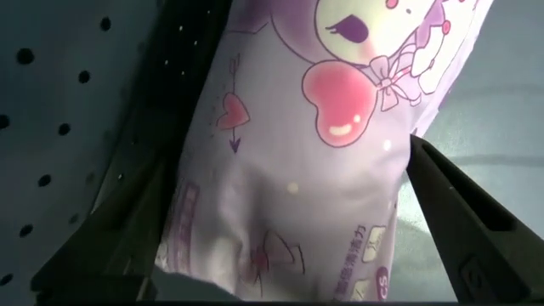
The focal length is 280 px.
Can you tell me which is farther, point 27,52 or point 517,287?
point 27,52

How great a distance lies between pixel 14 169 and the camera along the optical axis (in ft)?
0.39

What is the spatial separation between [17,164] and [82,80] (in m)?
0.05

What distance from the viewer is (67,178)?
144mm

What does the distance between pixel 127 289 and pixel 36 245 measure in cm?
12.1

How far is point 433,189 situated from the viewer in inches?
4.00

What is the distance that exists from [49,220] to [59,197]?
0.042 ft

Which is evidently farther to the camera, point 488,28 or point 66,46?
point 488,28

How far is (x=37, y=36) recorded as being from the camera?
0.353ft

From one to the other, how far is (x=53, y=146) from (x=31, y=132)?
0.042 ft

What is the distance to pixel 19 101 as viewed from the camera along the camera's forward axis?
111 millimetres

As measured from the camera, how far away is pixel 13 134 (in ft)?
0.37

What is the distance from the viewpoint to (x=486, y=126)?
0.557 ft

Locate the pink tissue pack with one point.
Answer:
[314,161]

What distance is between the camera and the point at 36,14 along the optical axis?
10.4 cm

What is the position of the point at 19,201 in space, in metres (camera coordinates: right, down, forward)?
(-0.115, 0.020, 0.126)

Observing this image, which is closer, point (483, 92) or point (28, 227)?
point (28, 227)

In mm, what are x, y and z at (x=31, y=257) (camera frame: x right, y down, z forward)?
(-123, 51, 143)
